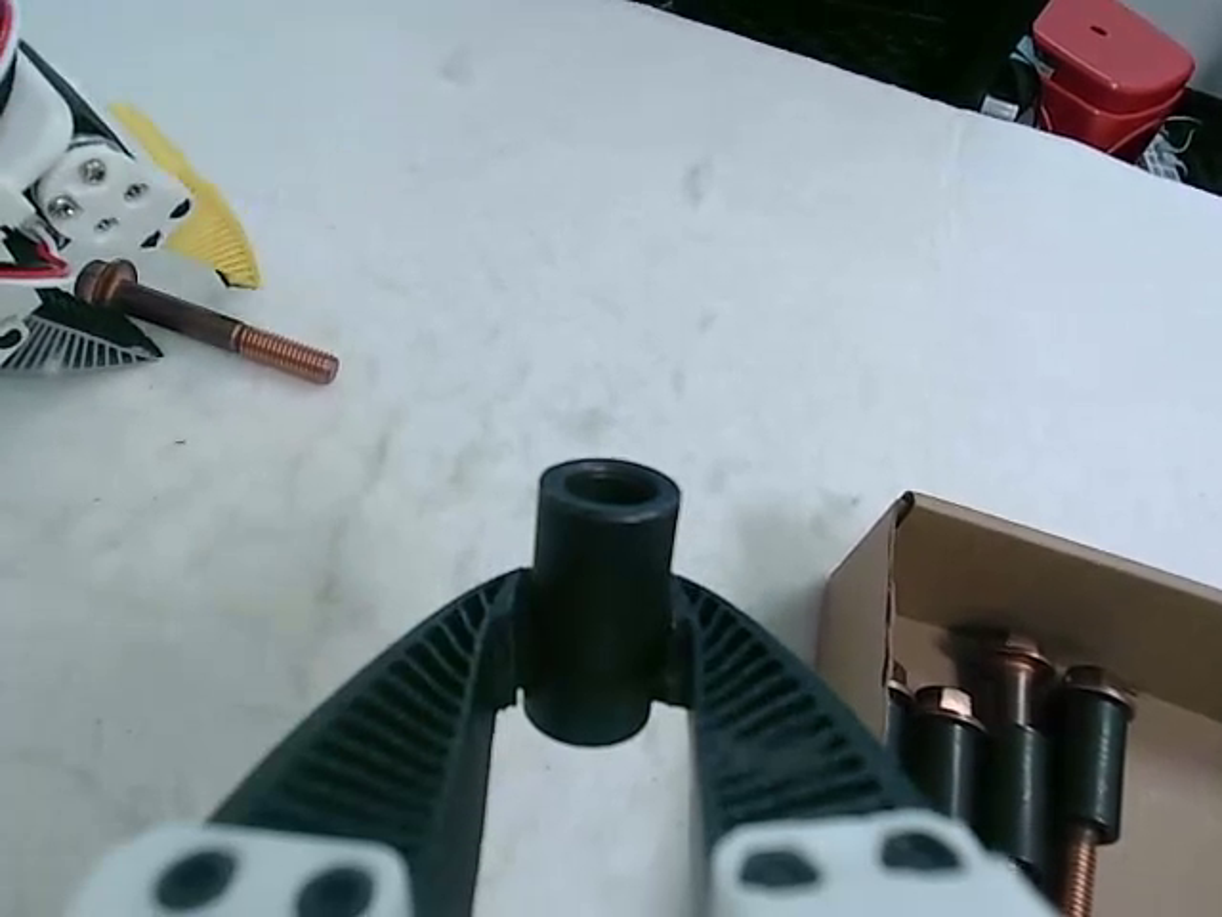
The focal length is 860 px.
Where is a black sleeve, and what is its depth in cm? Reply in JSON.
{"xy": [608, 537], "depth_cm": 11.8}
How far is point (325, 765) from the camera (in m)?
0.088
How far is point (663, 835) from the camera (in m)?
0.208
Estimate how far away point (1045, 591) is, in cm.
23.0
